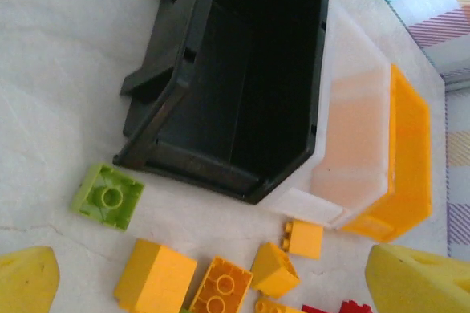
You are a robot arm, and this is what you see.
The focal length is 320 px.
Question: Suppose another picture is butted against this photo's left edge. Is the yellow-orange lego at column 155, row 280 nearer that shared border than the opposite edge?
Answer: yes

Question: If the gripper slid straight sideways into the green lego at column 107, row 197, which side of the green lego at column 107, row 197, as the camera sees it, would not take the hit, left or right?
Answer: left

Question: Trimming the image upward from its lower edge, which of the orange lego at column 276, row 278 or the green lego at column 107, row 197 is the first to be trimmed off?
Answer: the orange lego

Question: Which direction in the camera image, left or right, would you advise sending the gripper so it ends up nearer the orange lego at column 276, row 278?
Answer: right

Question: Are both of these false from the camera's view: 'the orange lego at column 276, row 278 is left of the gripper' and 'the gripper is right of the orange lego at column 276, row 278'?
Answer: yes

